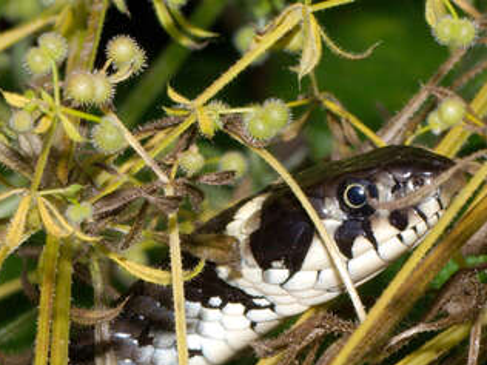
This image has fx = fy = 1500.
(1) If you measured the narrow leaf seen at 151,271 with a tape, what would you get along its longest side? Round it.
Solution: 0.01 metres
(2) What's the range from the camera to the narrow leaf seen at 151,271? Round it.
Solution: 0.17 metres
